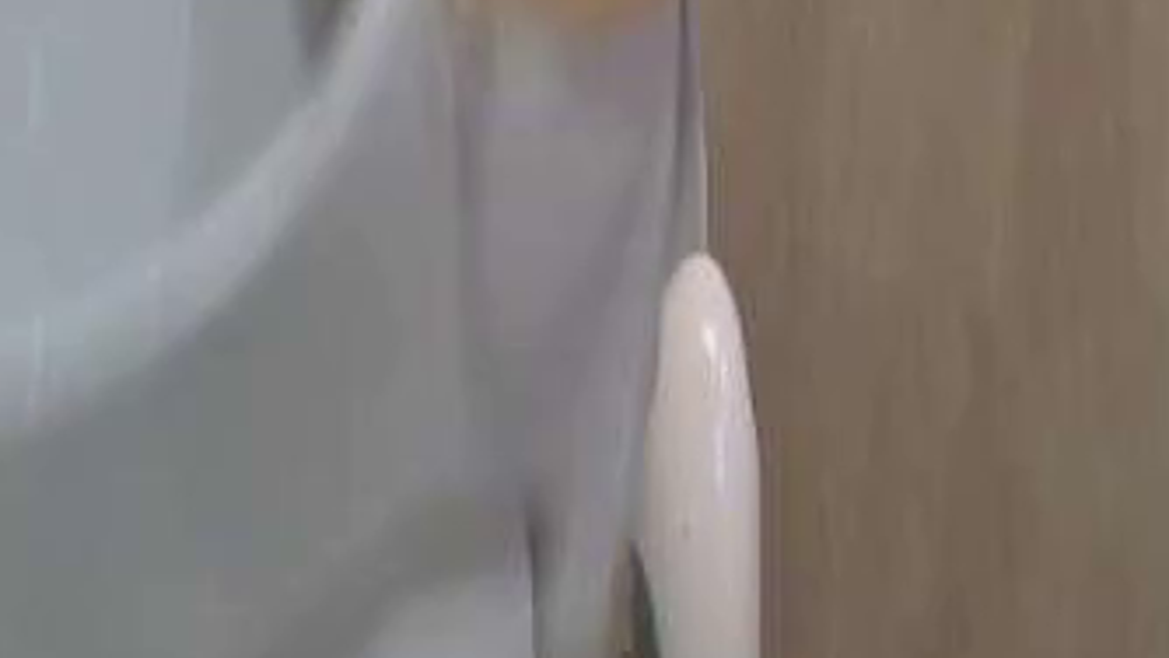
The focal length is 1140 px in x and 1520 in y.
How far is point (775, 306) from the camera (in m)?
0.58
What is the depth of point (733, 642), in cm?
18.7
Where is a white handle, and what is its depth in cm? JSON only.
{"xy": [705, 544], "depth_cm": 18.9}
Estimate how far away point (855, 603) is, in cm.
56.5
